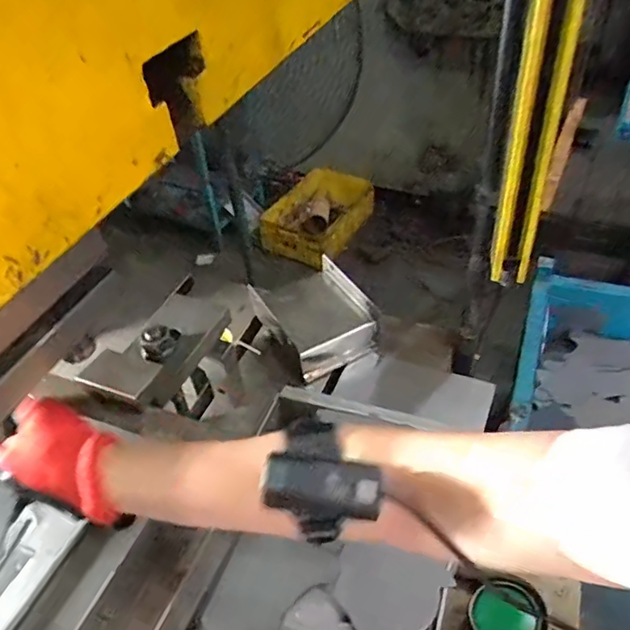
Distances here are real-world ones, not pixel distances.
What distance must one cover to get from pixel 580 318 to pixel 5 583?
4.627ft

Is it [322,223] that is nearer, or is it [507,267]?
[507,267]

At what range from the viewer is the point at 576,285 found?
1.45 m

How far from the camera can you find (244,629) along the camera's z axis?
506mm

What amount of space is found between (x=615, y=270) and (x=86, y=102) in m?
2.61

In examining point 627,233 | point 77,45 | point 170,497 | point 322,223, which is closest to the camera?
point 77,45

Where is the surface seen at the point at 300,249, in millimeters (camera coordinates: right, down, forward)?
(-70, -307, 2645)

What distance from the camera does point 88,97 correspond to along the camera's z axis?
7.48 inches

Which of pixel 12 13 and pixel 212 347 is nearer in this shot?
pixel 12 13

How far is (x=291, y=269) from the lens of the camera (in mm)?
2629

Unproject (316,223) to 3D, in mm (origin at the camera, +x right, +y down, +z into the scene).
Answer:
(6, -465, 2873)

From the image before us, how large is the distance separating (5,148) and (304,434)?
0.882 feet

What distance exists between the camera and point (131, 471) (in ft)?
1.24

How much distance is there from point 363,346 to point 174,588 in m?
0.47

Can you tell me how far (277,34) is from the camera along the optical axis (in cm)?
30.0

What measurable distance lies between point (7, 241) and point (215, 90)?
0.415ft

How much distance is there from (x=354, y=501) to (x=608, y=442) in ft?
0.46

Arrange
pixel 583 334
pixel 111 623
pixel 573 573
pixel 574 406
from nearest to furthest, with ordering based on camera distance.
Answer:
1. pixel 573 573
2. pixel 111 623
3. pixel 574 406
4. pixel 583 334

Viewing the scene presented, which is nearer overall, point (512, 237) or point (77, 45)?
point (77, 45)

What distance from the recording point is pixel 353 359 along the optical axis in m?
0.82

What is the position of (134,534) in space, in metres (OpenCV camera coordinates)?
(-0.144, 0.174, 0.451)

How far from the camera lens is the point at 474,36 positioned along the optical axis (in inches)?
82.84

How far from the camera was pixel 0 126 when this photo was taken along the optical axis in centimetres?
16.3
